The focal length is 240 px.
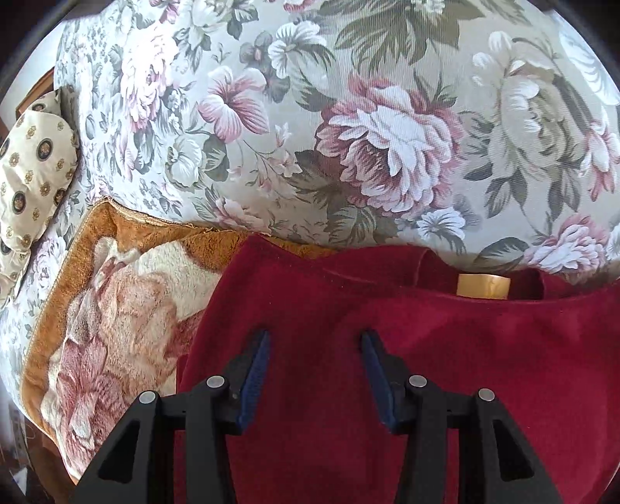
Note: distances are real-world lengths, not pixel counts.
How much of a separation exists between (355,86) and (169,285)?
0.227 meters

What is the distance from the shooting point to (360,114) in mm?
107

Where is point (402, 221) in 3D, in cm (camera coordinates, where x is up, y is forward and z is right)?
(3.5, 14.5, 5.9)

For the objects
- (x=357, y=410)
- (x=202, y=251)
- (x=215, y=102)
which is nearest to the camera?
(x=357, y=410)

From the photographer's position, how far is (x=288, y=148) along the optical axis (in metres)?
0.138

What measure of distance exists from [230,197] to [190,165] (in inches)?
2.05

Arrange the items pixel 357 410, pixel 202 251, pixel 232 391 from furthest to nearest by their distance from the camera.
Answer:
pixel 202 251, pixel 357 410, pixel 232 391

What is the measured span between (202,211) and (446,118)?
0.750 feet

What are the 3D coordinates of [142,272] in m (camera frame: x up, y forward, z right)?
(0.003, 0.209, -0.182)

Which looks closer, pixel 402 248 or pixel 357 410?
pixel 357 410

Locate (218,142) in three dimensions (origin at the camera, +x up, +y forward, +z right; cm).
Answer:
(10.2, 15.3, -7.2)

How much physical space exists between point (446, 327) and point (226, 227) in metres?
0.212

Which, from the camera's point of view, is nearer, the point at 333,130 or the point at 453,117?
the point at 453,117

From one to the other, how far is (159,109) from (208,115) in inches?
2.89

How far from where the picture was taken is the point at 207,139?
155 mm

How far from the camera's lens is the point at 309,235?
0.630 ft

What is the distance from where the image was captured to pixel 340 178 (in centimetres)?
13.9

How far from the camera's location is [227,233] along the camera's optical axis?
0.216m

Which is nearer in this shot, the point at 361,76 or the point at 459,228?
the point at 361,76

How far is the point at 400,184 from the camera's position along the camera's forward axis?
12.6 centimetres

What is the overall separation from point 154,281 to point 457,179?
271 mm

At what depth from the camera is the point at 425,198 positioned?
125mm

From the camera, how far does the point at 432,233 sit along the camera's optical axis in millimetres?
141
